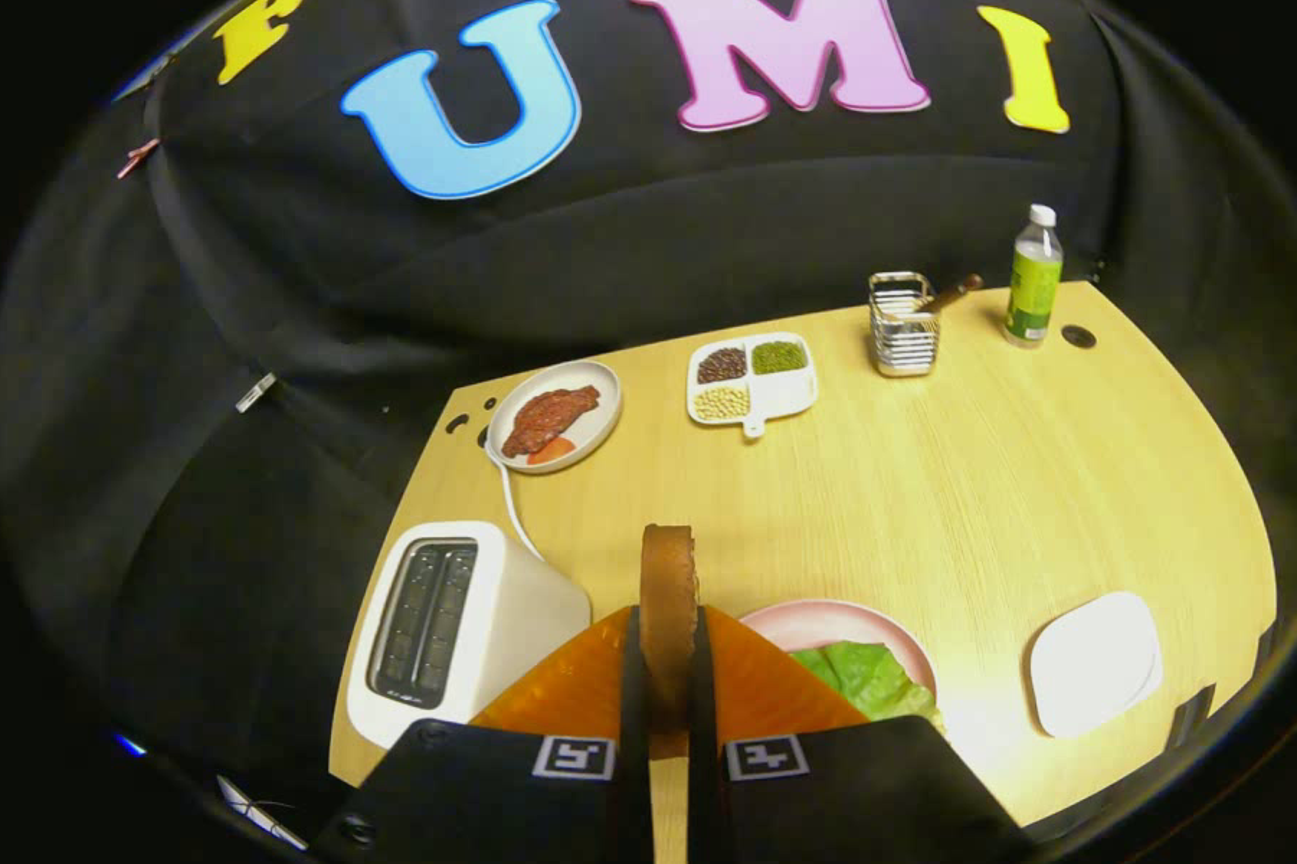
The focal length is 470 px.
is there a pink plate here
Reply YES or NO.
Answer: YES
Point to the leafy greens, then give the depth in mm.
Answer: [871, 678], 272 millimeters
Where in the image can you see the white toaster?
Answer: [455, 630]
